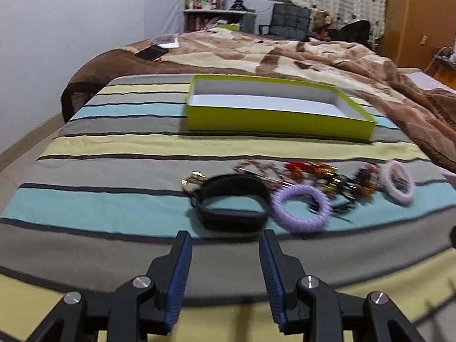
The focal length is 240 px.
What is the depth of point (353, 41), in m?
1.868
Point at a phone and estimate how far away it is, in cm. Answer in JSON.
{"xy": [153, 51], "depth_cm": 86.1}
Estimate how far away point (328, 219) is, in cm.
18.8
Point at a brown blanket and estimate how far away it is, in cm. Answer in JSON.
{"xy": [245, 53], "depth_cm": 92.3}
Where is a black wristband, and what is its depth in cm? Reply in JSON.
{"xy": [237, 221], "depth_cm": 17.7}
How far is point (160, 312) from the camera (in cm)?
6.7
